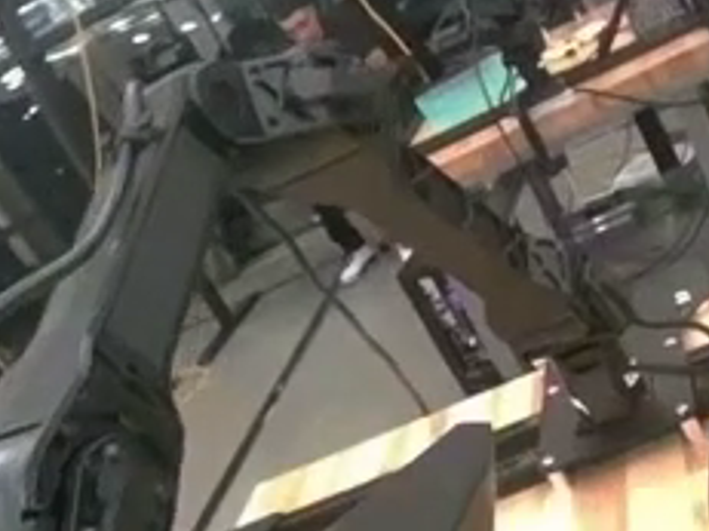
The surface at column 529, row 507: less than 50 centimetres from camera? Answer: no
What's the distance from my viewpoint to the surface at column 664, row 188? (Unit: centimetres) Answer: around 323.9 centimetres
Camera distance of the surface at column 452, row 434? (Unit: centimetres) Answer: around 9.8 centimetres
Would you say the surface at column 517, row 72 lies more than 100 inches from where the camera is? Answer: no
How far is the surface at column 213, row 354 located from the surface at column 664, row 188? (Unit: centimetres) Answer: around 272.4 centimetres
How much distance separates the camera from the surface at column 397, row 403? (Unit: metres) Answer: around 3.392 metres
